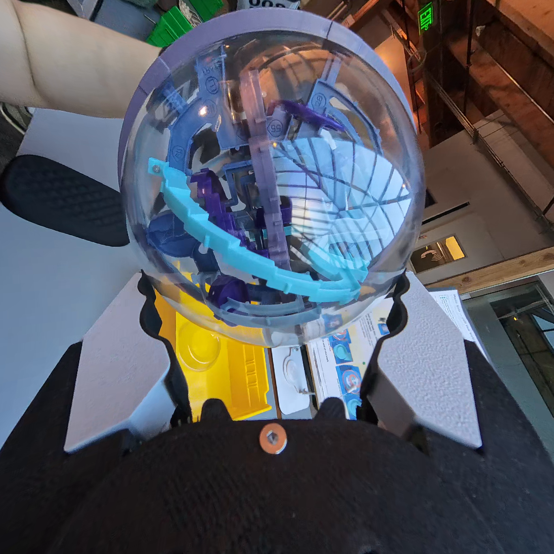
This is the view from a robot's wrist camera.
Q: At what distance from the camera does the spot at <303, 349> appear? [centimeters]
A: 86.8cm
Q: is the spot at <535, 36> nearer to camera compared to the spot at <447, 233>
Return a boolean.
A: True
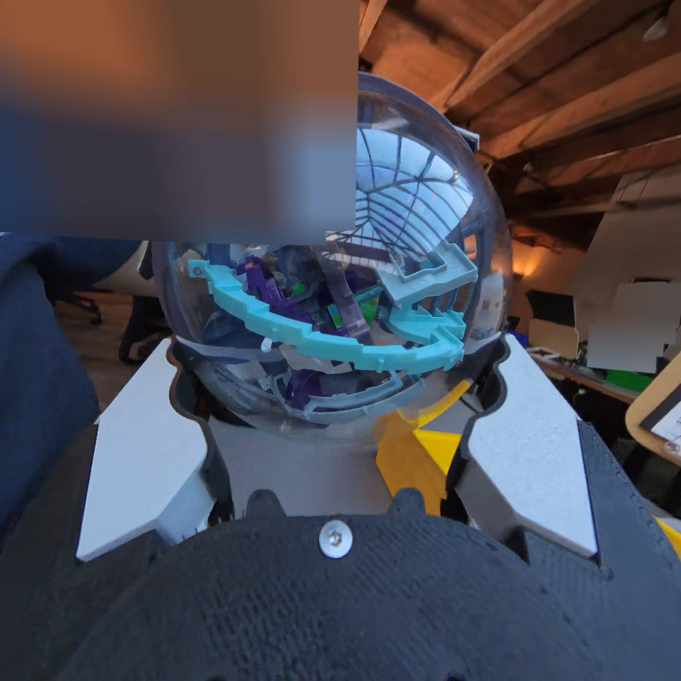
Q: At what distance from the camera does the spot at <5, 442> appear? [centimeters]
A: 15.7cm
Q: is the spot at <314, 341> nearer to camera compared to the spot at <379, 67>
Return a boolean.
A: True
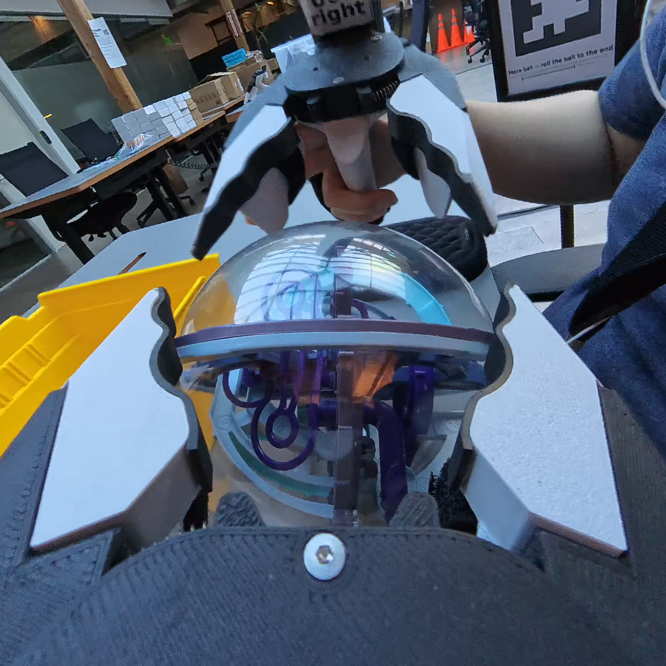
Q: At what distance from the camera does the spot at <571, 471> appear? [centimeters]
A: 6.6cm
Q: is the spot at <247, 238> nearer to camera compared to the spot at <341, 286>
Return a boolean.
A: False
